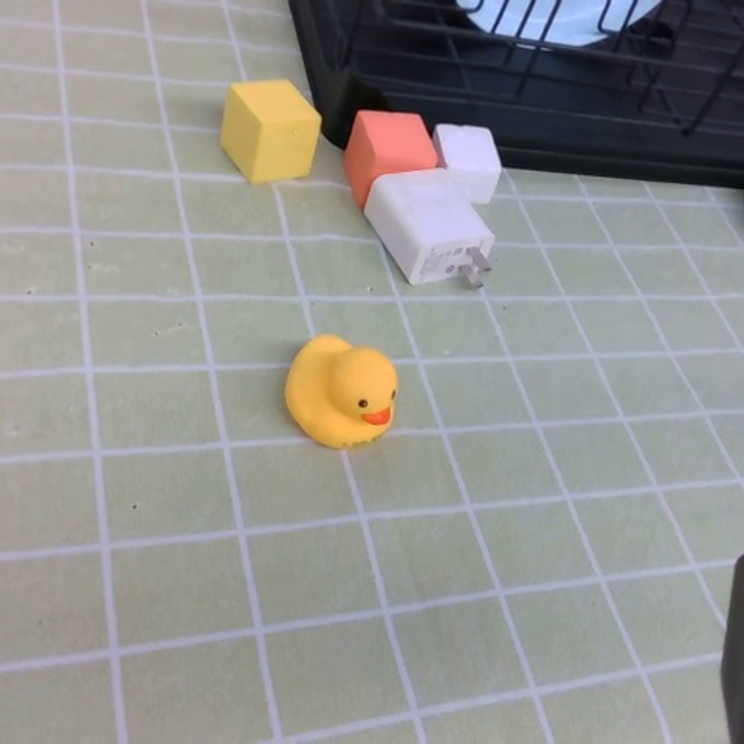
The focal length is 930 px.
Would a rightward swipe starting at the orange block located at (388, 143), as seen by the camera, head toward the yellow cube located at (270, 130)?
no
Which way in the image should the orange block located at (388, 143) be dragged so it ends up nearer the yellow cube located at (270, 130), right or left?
left
